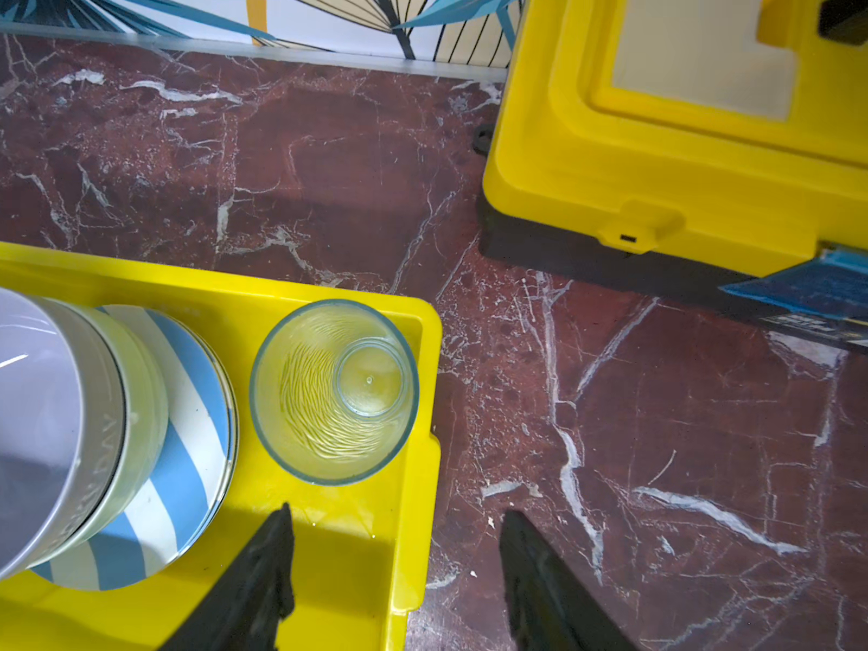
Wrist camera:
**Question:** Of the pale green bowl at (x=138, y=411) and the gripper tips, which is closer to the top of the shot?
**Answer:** the pale green bowl at (x=138, y=411)

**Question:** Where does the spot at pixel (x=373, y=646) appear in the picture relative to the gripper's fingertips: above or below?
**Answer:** below

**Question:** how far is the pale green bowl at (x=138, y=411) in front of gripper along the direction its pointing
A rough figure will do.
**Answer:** 12cm

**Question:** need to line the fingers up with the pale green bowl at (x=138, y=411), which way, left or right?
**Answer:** left

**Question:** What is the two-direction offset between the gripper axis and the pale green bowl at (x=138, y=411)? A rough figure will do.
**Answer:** left by 15cm and down by 6cm

